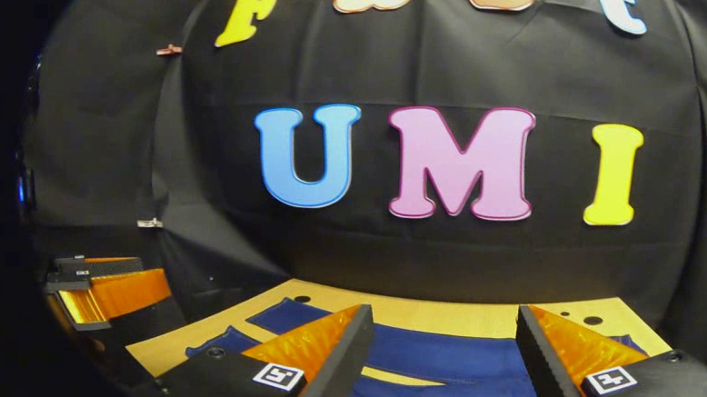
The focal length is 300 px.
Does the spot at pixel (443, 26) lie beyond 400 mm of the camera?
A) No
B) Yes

B

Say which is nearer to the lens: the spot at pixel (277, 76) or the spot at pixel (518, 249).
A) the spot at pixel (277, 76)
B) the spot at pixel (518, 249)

B

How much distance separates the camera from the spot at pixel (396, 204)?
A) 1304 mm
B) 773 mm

B

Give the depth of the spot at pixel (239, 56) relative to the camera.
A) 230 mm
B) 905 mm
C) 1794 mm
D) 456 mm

B

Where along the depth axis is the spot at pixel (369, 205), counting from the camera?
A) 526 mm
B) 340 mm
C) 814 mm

C

